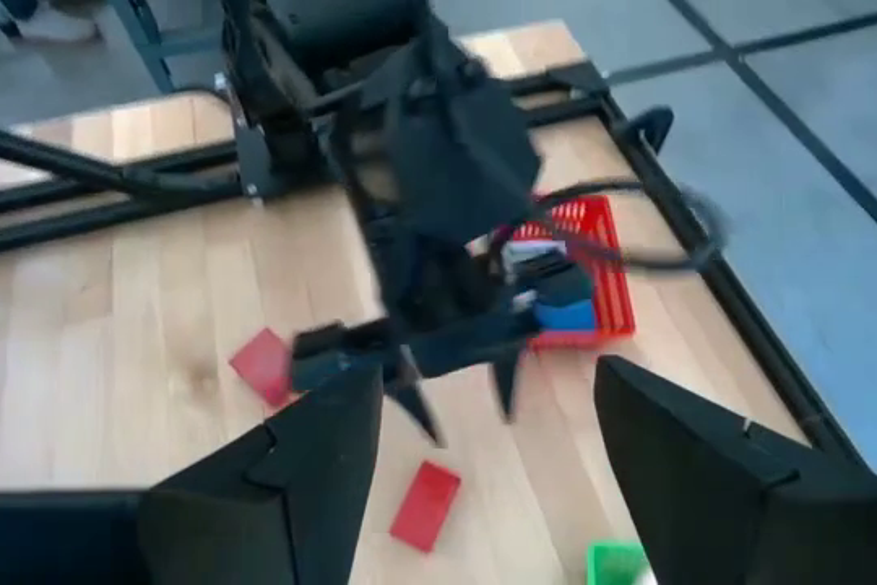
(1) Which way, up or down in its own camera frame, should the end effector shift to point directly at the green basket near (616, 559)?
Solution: Down.
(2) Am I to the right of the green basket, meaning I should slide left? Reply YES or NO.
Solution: NO.
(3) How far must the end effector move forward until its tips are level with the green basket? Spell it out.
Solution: Seven inches.
